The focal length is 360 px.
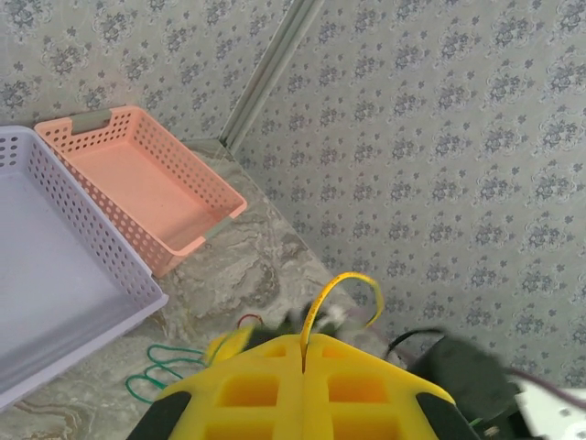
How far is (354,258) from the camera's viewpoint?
85.0 centimetres

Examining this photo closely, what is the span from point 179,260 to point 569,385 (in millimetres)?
732

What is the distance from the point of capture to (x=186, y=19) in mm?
617

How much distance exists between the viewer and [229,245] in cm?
70.2

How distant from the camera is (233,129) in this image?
37.11 inches

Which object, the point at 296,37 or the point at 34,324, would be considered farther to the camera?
the point at 296,37

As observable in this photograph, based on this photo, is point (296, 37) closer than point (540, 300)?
No

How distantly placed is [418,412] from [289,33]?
0.86 meters

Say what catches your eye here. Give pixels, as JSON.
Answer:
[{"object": "cables", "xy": [341, 278]}]

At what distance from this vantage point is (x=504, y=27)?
58.6 centimetres

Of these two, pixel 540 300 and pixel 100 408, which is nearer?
pixel 100 408

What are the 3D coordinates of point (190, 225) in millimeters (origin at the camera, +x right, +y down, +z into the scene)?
(-200, 8, 675)

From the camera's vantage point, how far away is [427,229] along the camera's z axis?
738 mm

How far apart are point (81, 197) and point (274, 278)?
0.36 m

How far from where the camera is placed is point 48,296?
45.9cm

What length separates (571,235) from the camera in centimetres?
60.0

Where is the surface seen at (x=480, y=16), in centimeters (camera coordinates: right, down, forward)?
(31.0, -34.5, 60.2)

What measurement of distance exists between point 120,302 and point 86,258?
0.09 metres
